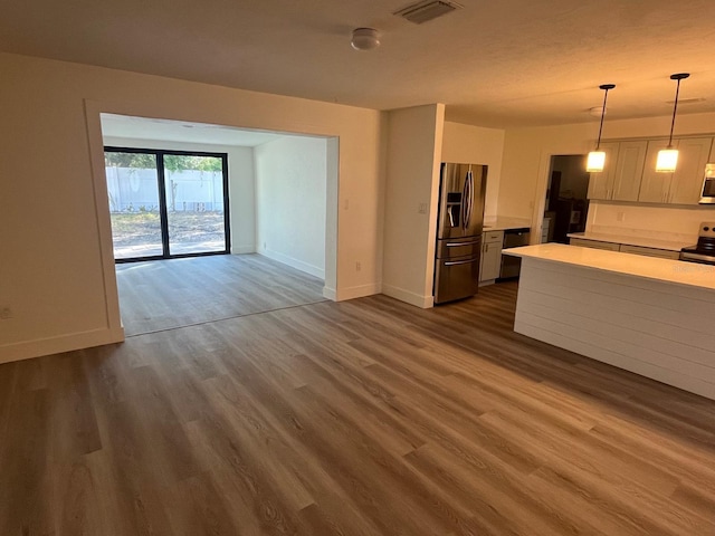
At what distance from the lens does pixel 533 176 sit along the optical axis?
20.7ft

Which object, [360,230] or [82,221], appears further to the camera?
[360,230]

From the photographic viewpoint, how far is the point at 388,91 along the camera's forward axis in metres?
3.90

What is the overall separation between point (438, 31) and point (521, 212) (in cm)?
478

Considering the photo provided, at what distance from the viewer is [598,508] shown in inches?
75.5

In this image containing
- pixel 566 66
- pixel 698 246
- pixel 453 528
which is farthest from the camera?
pixel 698 246

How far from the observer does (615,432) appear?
2533mm

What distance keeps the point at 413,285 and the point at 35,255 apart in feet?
12.7

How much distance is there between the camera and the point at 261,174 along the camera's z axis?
8148mm

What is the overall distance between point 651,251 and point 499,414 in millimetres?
3417

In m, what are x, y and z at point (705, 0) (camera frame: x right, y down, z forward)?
(1.64, -1.26, 1.87)

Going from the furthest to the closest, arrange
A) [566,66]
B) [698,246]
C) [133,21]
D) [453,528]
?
[698,246] > [566,66] > [133,21] > [453,528]

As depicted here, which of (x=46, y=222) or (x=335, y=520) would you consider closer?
(x=335, y=520)

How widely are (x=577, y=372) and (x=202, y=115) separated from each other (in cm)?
411

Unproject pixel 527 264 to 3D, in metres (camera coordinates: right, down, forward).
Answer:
(1.75, -0.04, 4.08)

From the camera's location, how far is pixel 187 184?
7914 millimetres

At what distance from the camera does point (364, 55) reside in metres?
2.80

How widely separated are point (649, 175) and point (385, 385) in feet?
14.6

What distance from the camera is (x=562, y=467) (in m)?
2.20

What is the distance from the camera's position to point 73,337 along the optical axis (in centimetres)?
353

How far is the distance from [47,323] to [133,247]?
4616 mm

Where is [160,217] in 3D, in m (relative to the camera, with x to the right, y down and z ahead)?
(-3.82, -0.99, 7.69)

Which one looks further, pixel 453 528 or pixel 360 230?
pixel 360 230
